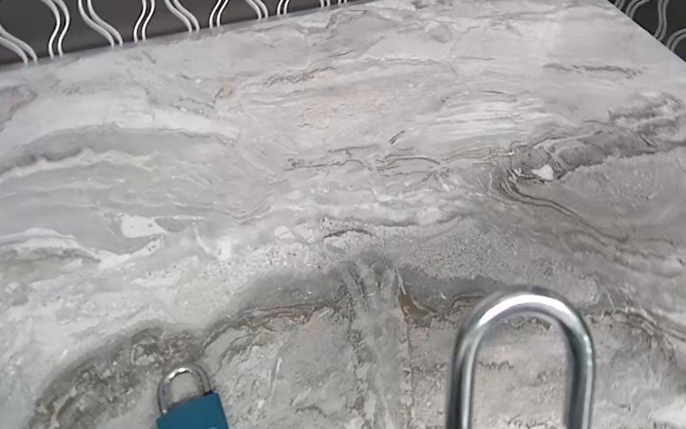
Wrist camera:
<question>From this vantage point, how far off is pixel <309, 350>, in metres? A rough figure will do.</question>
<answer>0.36</answer>
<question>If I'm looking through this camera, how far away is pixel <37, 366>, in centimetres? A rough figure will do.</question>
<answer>35</answer>
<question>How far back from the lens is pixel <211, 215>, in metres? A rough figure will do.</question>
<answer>0.43</answer>
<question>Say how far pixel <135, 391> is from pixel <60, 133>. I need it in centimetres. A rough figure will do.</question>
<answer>24</answer>
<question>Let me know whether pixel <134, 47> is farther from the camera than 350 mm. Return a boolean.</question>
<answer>true</answer>
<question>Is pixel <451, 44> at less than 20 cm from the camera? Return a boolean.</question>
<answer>false</answer>
